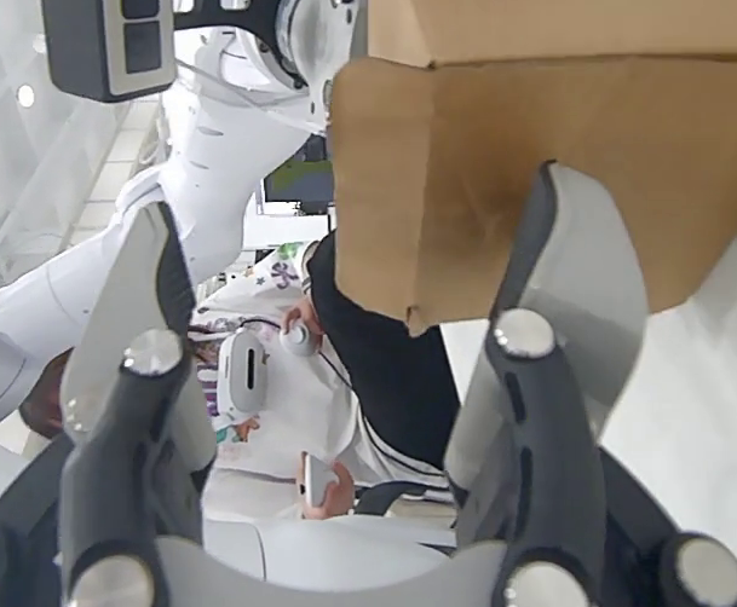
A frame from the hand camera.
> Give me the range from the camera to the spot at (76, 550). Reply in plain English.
It's about 6.5 centimetres away.
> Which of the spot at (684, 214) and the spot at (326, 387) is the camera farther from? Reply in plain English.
The spot at (326, 387) is further away.
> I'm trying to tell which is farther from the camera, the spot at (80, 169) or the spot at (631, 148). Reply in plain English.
Probably the spot at (80, 169).
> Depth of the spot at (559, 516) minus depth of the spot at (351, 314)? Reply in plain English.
-81.6 centimetres, approximately.
